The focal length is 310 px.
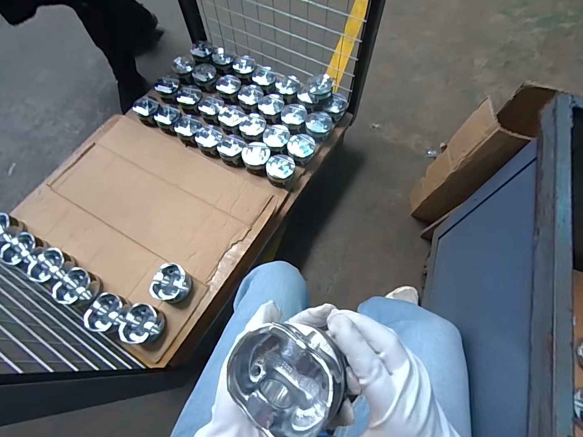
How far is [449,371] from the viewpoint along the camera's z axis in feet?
1.50

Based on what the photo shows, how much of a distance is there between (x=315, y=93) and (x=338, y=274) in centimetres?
60.4

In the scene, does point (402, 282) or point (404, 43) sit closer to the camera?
point (402, 282)

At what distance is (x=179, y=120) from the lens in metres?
1.04

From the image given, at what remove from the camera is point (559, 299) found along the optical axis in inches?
13.72

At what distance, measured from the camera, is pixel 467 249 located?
67.0 cm

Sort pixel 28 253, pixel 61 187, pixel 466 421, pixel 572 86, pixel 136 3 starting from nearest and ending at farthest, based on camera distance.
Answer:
pixel 466 421 < pixel 28 253 < pixel 61 187 < pixel 572 86 < pixel 136 3

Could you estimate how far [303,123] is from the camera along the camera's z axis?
100.7cm

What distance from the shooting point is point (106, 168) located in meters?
0.95

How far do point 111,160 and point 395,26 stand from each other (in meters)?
1.33

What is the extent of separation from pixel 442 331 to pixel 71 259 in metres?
0.85

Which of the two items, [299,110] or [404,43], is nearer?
[299,110]

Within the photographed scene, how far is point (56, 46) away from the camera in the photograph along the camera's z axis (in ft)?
4.50

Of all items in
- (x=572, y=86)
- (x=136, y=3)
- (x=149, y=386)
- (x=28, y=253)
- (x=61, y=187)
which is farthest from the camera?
(x=136, y=3)

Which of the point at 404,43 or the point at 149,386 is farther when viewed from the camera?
the point at 404,43

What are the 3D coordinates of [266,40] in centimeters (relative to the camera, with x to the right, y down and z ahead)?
(-8.6, -60.4, 106.5)

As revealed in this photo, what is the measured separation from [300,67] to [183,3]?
473 millimetres

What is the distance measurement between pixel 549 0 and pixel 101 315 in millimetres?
2265

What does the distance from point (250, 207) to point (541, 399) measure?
689 millimetres

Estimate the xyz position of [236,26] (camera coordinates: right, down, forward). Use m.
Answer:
(-0.192, -0.670, 1.089)

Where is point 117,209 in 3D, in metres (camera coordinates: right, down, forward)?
(-0.499, -0.026, 0.899)

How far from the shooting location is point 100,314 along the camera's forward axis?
72.5cm

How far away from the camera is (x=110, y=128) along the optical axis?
1010 mm
